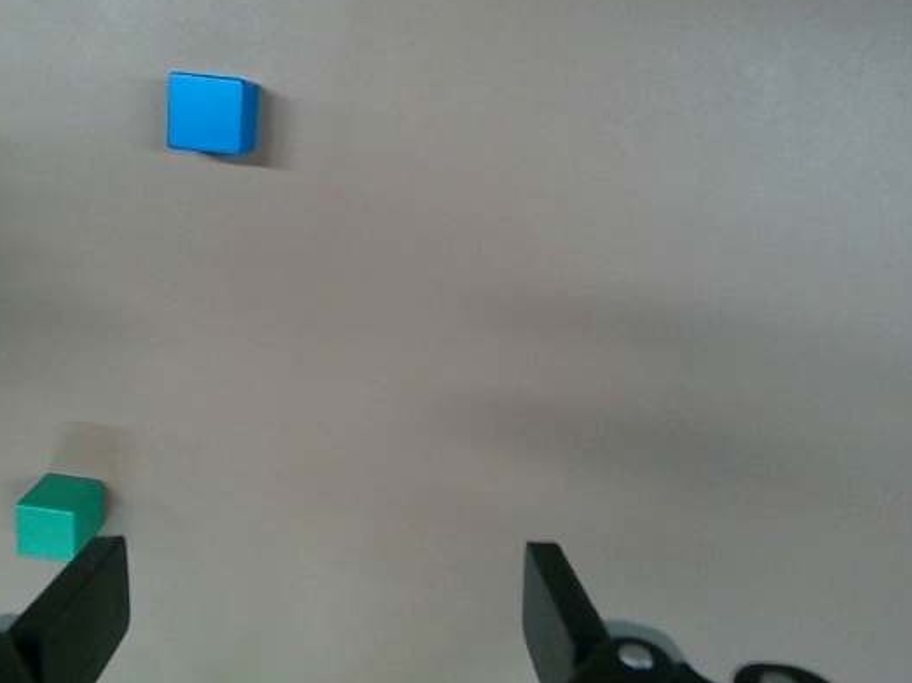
* **grip width for the blue block at (211, 108):** 2 inches.
* **the green cube vs the blue block at (211, 108) farther:** The green cube.
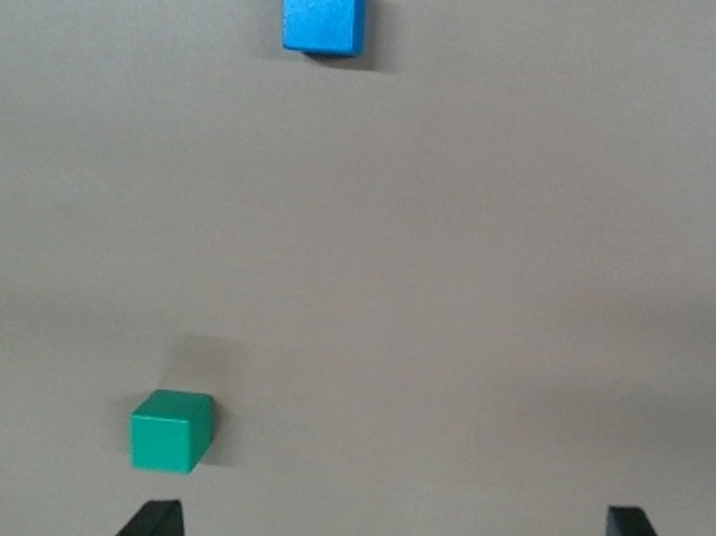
* **the blue block at (323, 8) vs the green cube at (175, 421) farther:** The green cube.
